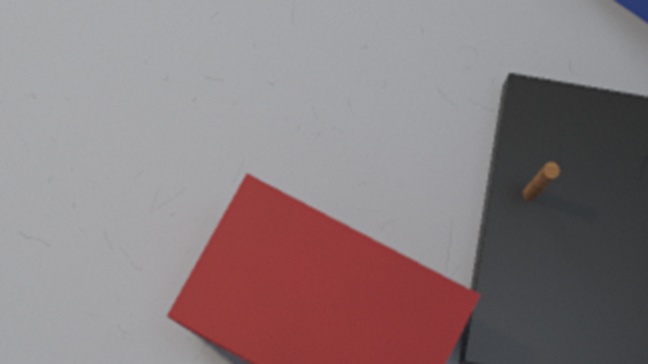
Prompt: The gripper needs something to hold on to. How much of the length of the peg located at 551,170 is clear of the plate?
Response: 5 centimetres.

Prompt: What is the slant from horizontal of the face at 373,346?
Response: 0°.

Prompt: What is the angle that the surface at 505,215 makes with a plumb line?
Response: 90°.

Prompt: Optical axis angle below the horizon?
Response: 77°.

